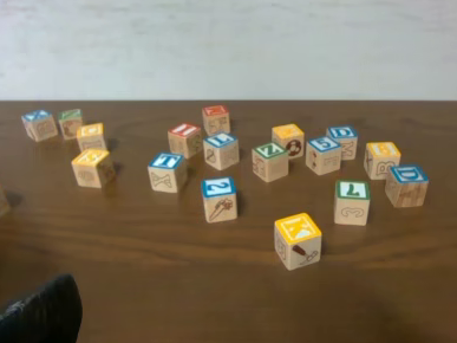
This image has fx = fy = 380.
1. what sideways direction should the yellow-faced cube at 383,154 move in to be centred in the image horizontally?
Left.
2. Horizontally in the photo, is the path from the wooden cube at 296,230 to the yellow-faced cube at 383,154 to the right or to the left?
Right.
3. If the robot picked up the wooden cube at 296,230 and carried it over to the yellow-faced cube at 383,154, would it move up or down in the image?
Up.
